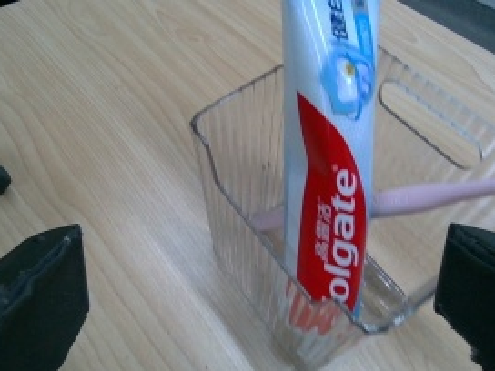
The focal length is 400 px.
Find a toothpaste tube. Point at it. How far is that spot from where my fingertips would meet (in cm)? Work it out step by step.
Where the fingertips would meet: at (257, 248), depth ≈ 11.2 cm
Toothpaste tube: at (330, 26), depth ≈ 15.6 cm
Forward = object depth - fingertip depth = 15.6 - 11.2 = 4.4 cm
Right of the fingertips ≈ 3.2 cm
Down from the fingertips ≈ -8.5 cm
Straight-line distance = √(forward² + right² + down²) = √(4.4² + 3.2² + (-8.5)²) = 10.1 cm
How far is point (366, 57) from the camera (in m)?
0.160
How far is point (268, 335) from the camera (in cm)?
22.2
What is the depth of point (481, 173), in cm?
16.5
